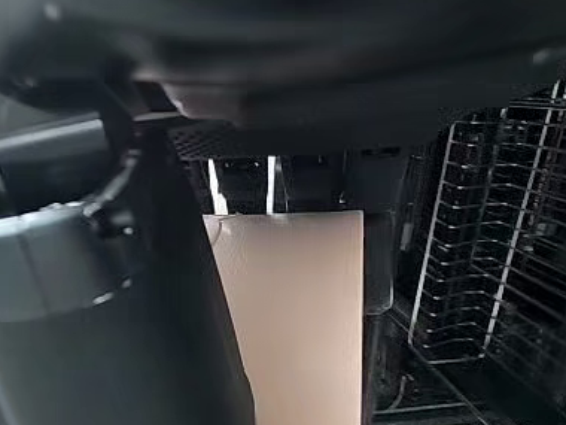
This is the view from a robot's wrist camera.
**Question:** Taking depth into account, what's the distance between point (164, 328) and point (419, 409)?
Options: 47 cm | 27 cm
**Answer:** 47 cm

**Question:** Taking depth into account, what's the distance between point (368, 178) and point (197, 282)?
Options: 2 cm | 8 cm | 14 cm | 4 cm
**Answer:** 8 cm

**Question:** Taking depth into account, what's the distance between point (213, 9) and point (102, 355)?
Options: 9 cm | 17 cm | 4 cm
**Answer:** 4 cm

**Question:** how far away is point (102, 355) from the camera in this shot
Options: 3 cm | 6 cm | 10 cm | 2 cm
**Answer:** 6 cm

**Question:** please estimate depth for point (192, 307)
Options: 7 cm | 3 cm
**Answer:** 7 cm

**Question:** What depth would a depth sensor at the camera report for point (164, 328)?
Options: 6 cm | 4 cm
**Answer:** 6 cm

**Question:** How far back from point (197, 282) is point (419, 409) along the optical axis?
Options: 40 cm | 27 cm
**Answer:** 40 cm

